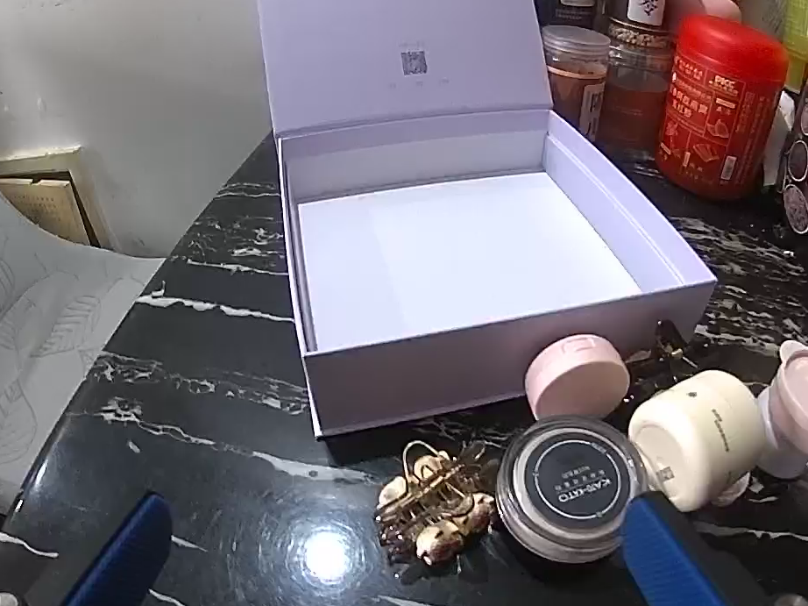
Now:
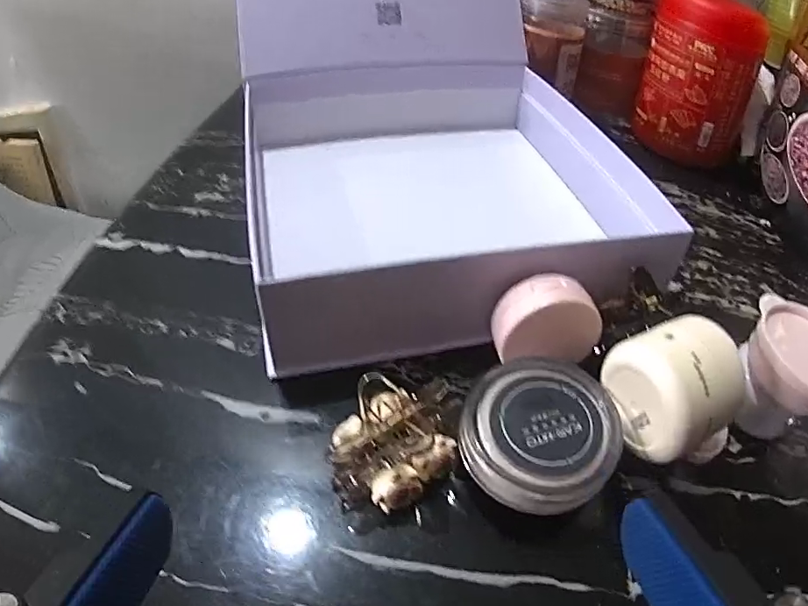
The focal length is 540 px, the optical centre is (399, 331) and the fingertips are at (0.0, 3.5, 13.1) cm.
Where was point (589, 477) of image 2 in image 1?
[616, 528]
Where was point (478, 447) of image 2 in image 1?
[513, 502]
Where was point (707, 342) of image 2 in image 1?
[728, 397]
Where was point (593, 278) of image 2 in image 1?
[621, 333]
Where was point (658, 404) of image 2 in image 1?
[681, 461]
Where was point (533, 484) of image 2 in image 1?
[565, 538]
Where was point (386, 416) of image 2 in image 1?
[428, 478]
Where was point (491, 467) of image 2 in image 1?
[525, 522]
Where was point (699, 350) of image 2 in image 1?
[720, 406]
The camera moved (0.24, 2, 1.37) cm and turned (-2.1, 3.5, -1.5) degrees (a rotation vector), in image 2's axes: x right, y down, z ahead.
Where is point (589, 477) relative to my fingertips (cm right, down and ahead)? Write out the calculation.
In image 1: (616, 528)
Lens distortion: too large to triangulate
Depth by eye ≈ 19.1 cm
Right of the camera ≈ 7.2 cm
Down from the camera ≈ 5.6 cm
From the fingertips = (right, down, depth) - fingertips = (7.2, 5.6, 19.1) - (0.0, 3.5, 13.1) = (7.2, 2.1, 6.0) cm
Would the fingertips close on that exact spot? no
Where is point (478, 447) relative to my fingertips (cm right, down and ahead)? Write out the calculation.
In image 1: (513, 502)
Lens distortion: too large to triangulate
Depth by eye ≈ 19.7 cm
Right of the camera ≈ 2.9 cm
Down from the camera ≈ 4.4 cm
From the fingertips = (right, down, depth) - fingertips = (2.9, 4.4, 19.7) - (0.0, 3.5, 13.1) = (2.9, 0.9, 6.6) cm
Would the fingertips close on that exact spot? no
